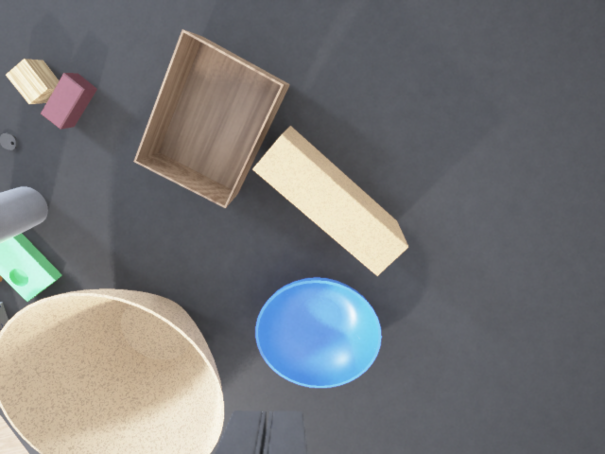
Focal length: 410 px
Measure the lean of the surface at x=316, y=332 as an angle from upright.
approximately 89 deg
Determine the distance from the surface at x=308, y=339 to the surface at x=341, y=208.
approximately 213 millimeters
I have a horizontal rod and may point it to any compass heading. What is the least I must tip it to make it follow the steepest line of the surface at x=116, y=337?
approximately 55 deg
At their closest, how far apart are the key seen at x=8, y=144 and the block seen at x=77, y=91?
approximately 60 millimeters
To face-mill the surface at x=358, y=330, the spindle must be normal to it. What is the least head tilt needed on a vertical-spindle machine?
approximately 41 deg
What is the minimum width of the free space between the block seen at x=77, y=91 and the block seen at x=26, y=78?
approximately 4 millimeters
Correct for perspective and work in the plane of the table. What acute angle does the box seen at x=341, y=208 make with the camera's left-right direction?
approximately 41 deg
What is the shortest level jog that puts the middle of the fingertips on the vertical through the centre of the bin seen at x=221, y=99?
approximately 119 millimeters
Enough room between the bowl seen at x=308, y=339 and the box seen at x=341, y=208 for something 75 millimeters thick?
no
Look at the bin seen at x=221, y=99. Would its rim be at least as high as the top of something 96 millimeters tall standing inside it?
no
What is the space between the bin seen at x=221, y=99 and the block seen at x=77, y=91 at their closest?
approximately 82 millimeters
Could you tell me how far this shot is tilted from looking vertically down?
approximately 20 deg
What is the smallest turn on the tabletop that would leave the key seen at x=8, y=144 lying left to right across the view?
approximately 17 deg
